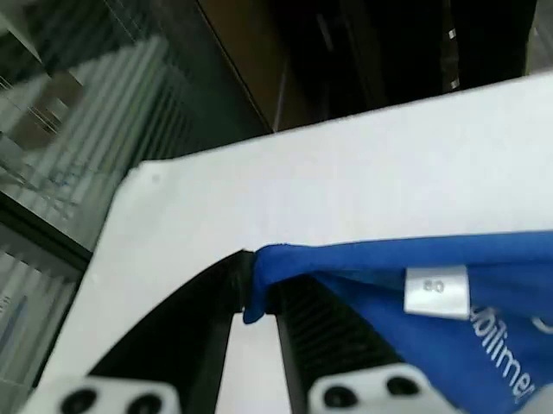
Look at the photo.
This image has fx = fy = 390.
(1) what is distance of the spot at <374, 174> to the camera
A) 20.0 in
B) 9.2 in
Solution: A) 20.0 in
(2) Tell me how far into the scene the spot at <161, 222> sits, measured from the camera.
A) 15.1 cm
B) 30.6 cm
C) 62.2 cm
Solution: C) 62.2 cm
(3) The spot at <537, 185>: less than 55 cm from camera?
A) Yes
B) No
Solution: A) Yes
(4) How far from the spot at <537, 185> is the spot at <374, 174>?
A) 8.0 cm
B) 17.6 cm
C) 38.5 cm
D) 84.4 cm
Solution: B) 17.6 cm
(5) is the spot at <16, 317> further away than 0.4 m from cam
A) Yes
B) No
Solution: A) Yes
